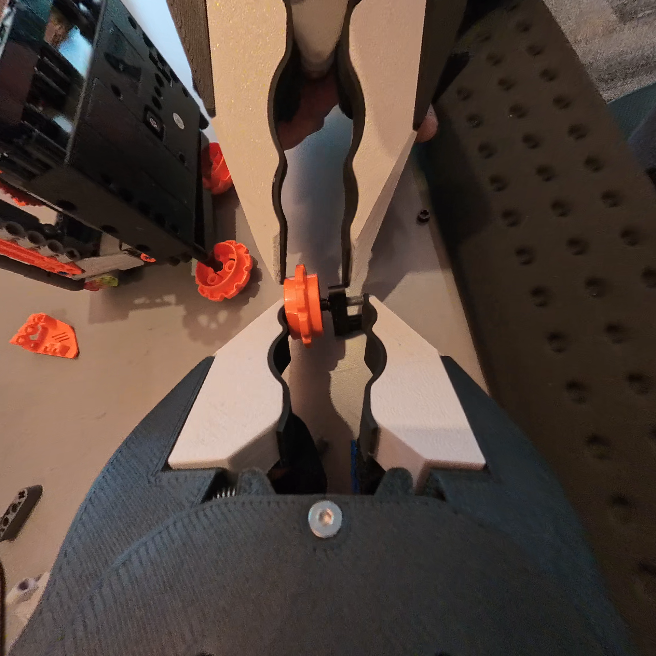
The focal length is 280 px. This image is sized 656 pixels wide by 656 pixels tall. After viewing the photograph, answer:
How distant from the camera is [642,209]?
0.13 m

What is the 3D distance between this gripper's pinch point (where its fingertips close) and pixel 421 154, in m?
0.11

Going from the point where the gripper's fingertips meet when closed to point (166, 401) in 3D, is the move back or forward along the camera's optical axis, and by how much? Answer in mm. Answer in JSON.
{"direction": "back", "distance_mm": 75}

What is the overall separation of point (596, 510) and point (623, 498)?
0.01 metres

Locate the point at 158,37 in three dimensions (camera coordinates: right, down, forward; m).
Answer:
(-0.161, -0.277, 0.262)

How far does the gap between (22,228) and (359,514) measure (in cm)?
19.6

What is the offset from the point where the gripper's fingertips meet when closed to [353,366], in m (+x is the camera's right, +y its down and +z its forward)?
(0.014, 0.037, 0.003)

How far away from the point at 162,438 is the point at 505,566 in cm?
7.3

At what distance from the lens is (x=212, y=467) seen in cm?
6.2

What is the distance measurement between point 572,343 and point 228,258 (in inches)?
7.32

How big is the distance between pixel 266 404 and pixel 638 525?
144 millimetres

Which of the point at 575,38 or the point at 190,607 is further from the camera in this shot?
the point at 575,38

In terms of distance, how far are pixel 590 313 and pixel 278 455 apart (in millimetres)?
144

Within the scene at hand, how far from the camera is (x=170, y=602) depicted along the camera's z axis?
0.132ft

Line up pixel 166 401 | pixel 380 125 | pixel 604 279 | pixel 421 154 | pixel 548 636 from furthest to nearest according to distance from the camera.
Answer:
pixel 421 154 → pixel 604 279 → pixel 380 125 → pixel 166 401 → pixel 548 636

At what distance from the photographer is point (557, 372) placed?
4.69 inches

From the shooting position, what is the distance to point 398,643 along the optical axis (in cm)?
3.7

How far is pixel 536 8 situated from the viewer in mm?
171

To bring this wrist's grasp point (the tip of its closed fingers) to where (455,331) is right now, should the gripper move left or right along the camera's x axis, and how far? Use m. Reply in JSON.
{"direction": "right", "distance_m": 0.069}

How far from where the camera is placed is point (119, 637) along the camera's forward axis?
1.47 inches

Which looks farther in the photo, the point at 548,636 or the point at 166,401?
the point at 166,401

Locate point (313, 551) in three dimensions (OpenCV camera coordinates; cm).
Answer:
(-0.2, 3.7, 4.5)

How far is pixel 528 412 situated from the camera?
12.0 cm

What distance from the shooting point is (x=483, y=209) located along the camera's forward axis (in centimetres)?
14.4

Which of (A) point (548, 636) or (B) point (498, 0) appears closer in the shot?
(A) point (548, 636)

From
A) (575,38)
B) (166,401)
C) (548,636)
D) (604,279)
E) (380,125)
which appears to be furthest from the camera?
(575,38)

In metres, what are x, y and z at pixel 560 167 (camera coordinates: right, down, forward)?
(0.120, -0.083, 0.142)
